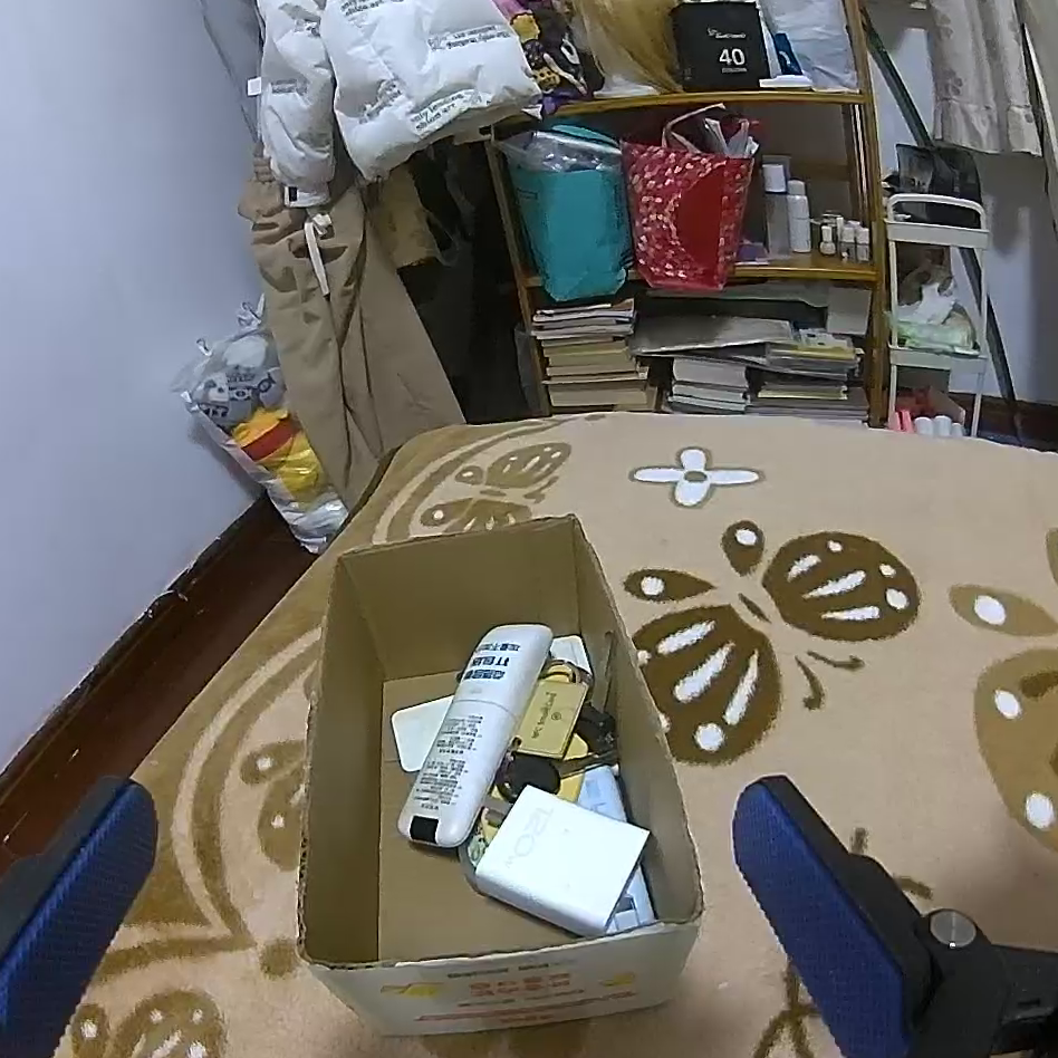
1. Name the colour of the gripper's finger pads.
Blue
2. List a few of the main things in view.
Cardboard box, patterned blanket, shelves, bags, books, hanging clothes
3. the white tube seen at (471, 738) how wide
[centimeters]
About 3.8 cm.
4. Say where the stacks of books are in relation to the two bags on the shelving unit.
The stacks of books are on the shelf below the two bags.
